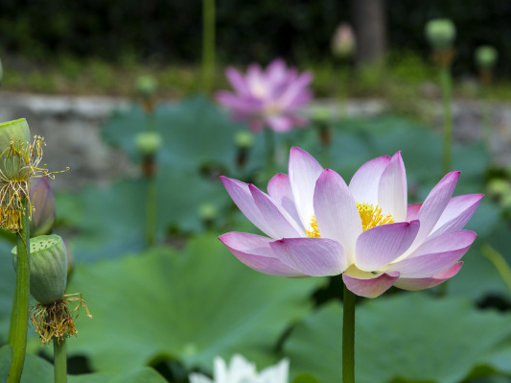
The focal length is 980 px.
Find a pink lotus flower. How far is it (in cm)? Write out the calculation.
Location: (352, 226)
Edges: (221, 235), (475, 235)
Size in the image = 475 − 221 = 254 px
Real size ≈ 17.9 cm
Depth = focal length × real size ÷ size in the image = 980 × 17.9 ÷ 254 = 69.1 cm
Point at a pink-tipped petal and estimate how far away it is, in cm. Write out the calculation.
Location: (336, 212)
Edges: (323, 170), (352, 263)
Size in the image = √((352 − 323)² + (263 − 170)²) = 97 px
Real size ≈ 6.9 cm
Depth = focal length × real size ÷ size in the image = 980 × 6.9 ÷ 97 = 69.7 cm
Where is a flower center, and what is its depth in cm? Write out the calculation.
Location: (366, 219)
Edges: (305, 230), (390, 214)
Size in the image = √((390 − 305)² + (230 − 214)²) = 86 px
Real size ≈ 6.9 cm
Depth = focal length × real size ÷ size in the image = 980 × 6.9 ÷ 86 = 78.6 cm
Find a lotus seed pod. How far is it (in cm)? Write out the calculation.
Location: (46, 268)
Edges: (44, 235), (48, 303)
Size in the image = √((48 − 44)² + (303 − 235)²) = 68 px
Real size ≈ 4.3 cm
Depth = focal length × real size ÷ size in the image = 980 × 4.3 ÷ 68 = 62.0 cm
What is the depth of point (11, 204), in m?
0.60
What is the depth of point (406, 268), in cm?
67.1
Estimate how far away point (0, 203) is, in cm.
59.8
